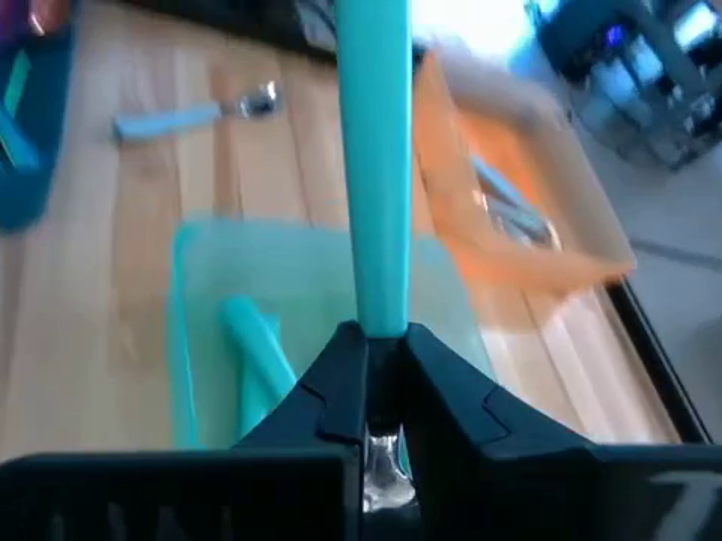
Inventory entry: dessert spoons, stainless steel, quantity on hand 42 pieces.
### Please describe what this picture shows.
A black gripper holds a teal-handled utensil above a wooden table on which there are containers and other utensils.

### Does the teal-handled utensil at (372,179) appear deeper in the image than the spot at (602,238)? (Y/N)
N

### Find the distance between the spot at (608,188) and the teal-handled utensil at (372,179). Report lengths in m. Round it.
Approximately 3.0 m

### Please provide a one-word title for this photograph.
Utensils

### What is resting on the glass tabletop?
The tabletop is wooden, not glass.

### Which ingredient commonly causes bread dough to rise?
Yeast

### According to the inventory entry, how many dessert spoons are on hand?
There are 42 pieces on hand.

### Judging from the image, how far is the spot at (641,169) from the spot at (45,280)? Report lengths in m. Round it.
Approximately 3.5 m

